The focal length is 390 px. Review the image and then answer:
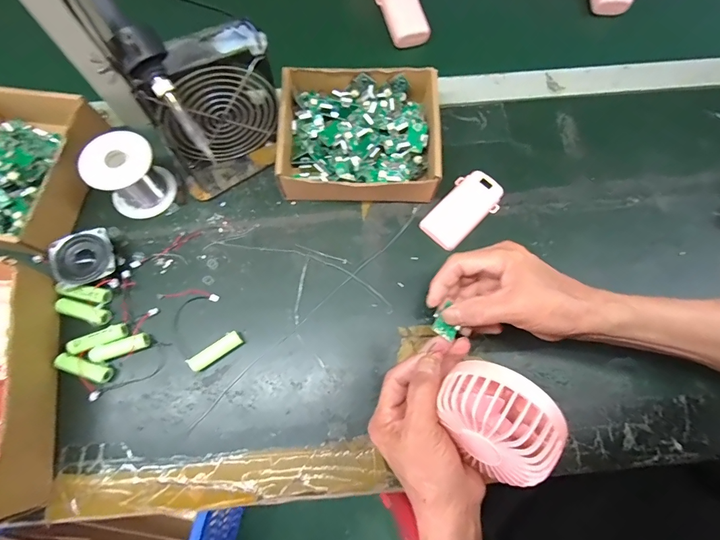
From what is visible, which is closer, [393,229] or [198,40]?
[198,40]

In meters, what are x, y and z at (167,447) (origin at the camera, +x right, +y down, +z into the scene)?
(-0.173, 0.158, 0.350)

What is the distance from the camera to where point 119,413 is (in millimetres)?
357

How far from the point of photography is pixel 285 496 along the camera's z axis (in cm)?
34.2

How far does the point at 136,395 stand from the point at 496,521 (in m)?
0.380

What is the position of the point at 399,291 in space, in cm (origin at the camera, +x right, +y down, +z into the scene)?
(4.1, 2.1, 39.8)

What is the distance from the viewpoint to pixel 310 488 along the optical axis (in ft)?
1.126

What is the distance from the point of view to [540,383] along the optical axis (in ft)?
1.222

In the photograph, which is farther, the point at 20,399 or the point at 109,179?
the point at 109,179

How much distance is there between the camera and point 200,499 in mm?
338

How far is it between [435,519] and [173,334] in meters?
0.281

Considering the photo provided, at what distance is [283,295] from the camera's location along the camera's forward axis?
0.393 meters

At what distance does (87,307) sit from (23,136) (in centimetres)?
22.4

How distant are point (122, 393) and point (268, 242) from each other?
196mm

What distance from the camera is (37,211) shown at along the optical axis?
1.220 feet

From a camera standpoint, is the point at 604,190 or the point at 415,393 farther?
the point at 604,190

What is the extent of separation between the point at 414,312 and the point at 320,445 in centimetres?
15.2

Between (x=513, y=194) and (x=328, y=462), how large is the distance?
0.330 meters

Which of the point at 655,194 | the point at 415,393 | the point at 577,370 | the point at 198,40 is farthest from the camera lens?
the point at 655,194

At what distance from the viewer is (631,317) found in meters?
0.299

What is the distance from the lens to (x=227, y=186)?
428 mm

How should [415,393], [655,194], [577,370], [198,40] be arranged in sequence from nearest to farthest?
1. [415,393]
2. [198,40]
3. [577,370]
4. [655,194]

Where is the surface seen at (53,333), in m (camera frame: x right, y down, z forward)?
(-0.293, 0.061, 0.372)
